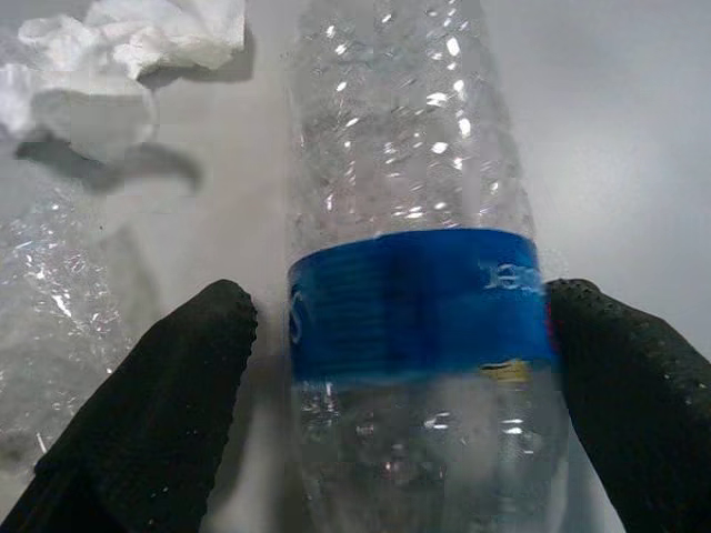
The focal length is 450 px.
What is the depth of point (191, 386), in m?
0.069
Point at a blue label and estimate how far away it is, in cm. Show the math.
Location: (413, 304)
Opposite edges: (290, 317), (542, 290)
Apparent size = √((542 - 290)² + (317 - 290)²) = 253 px
Real size ≈ 4.5 cm
Depth = focal length · real size / apparent size = 450 · 4.5 / 253 = 8.0 cm
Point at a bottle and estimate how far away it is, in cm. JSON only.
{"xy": [430, 410], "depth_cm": 7.7}
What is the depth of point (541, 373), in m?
0.075
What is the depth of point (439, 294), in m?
0.073
